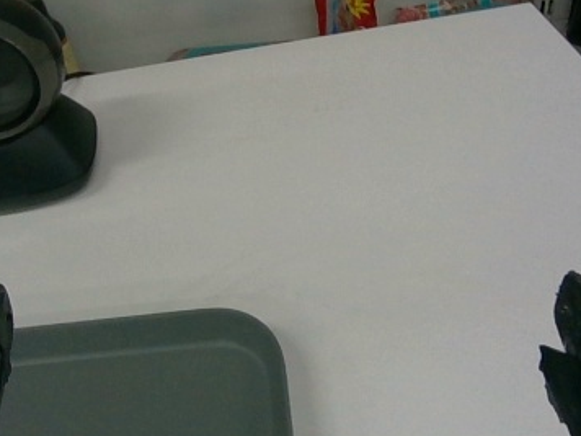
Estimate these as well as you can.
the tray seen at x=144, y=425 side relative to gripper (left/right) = left
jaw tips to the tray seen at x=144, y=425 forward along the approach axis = 0.118 m
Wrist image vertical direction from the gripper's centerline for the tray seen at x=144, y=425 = down
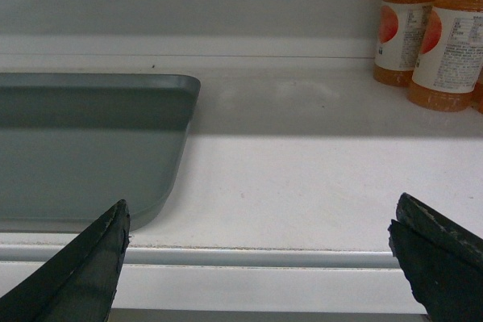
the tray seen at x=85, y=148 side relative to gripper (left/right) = left
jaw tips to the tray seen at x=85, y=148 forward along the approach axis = 0.165 m
